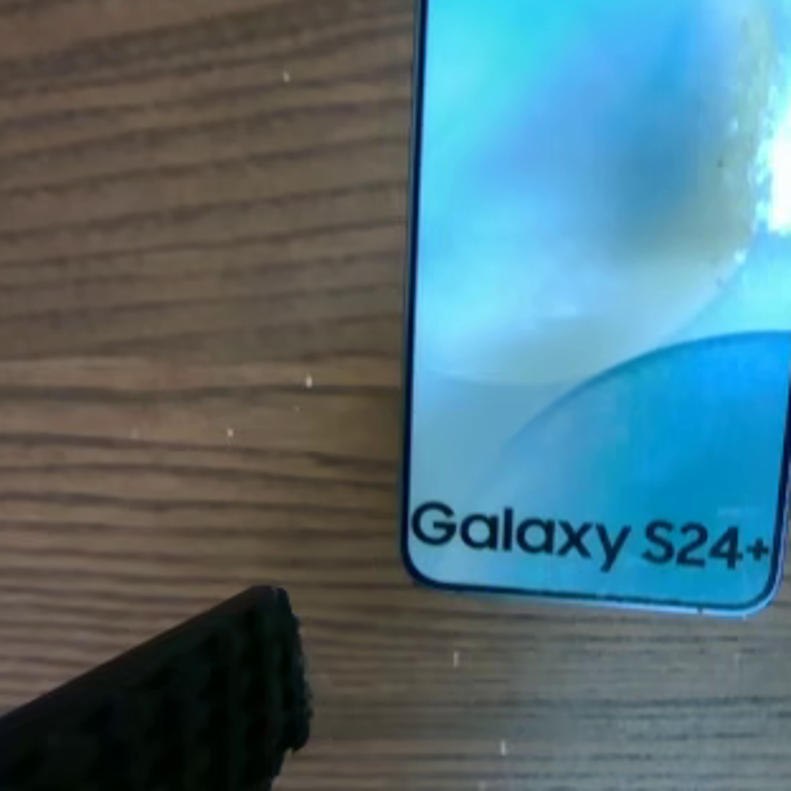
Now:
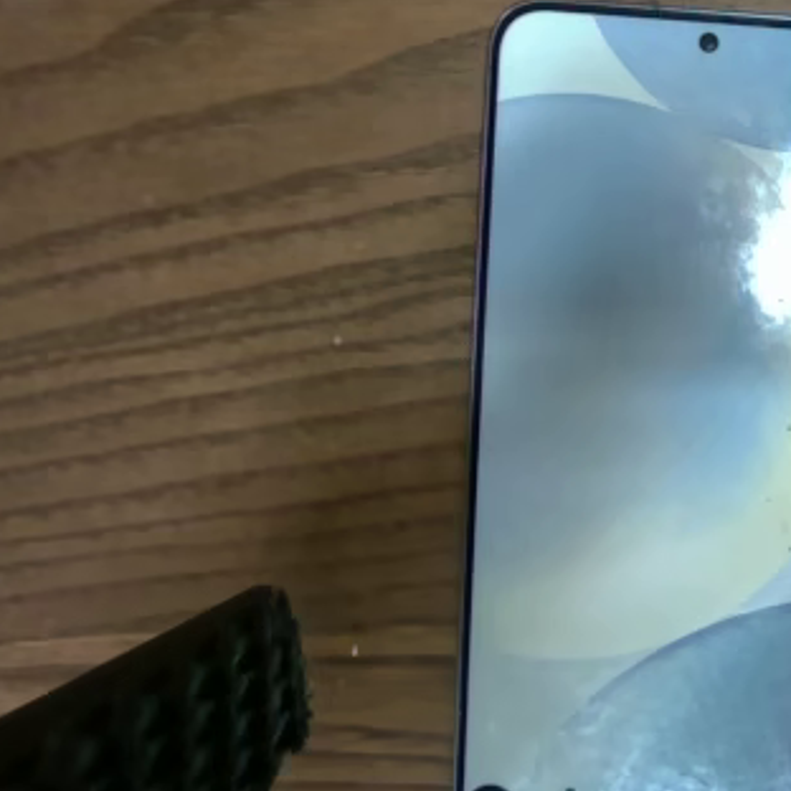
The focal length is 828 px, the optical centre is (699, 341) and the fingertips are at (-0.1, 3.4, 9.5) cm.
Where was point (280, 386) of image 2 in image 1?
[231, 122]
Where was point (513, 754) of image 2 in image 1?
[454, 476]
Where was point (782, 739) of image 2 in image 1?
[708, 468]
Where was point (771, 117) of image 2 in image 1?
out of view
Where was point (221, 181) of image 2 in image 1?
out of view
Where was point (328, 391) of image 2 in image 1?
[278, 127]
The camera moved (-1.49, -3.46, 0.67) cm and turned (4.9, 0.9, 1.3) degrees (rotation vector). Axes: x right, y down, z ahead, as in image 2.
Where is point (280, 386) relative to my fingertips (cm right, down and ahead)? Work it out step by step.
Same point in image 1: (231, 122)
Lens distortion: small
With the camera's turn undone = (231, 122) rotated by (-4.9, -0.9, -1.3) degrees = (218, 205)
Disparity in y = 205 - 386 = -181 px
Pixels from centre = 205 - 341 = -136 px
Depth = (focal length × move down - pixels from centre × move ahead) / disparity = (828 × (-3.46) - (-136) × 0.67) / (-181) = (-2864.88 - (-91.12)) / (-181) = -2773.76 / (-181) = 15.3 cm
Right of the camera = (x - centre x) × depth / focal length = (280 - 699) × 15.3 / 828 = -7.7 cm
Down from the camera = (y - centre y) × depth / focal length = (386 - 341) × 15.3 / 828 = 0.8 cm
Offset = (right, down, depth) - fingertips = (-7.7, 0.8, 15.3) - (-0.1, 3.4, 9.5) = (-7.6, -2.6, 5.8) cm
Between the fingers? no
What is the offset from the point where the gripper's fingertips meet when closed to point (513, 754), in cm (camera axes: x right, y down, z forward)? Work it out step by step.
Same point in image 1: (454, 476)
Lens distortion: small
With the camera's turn undone = (454, 476) rotated by (-4.9, -0.9, -1.3) degrees = (439, 557)
Disparity in y = 557 - 754 = -197 px
Pixels from centre = 557 - 341 = 216 px
Depth = (focal length × move down - pixels from centre × move ahead) / disparity = (828 × (-3.46) - 216 × 0.67) / (-197) = (-2864.88 - 144.72) / (-197) = -3009.6 / (-197) = 15.3 cm
Right of the camera = (x - centre x) × depth / focal length = (513 - 699) × 15.3 / 828 = -3.4 cm
Down from the camera = (y - centre y) × depth / focal length = (754 - 341) × 15.3 / 828 = 7.6 cm
Offset = (right, down, depth) - fingertips = (-3.4, 7.6, 15.3) - (-0.1, 3.4, 9.5) = (-3.3, 4.2, 5.8) cm
Between the fingers? no
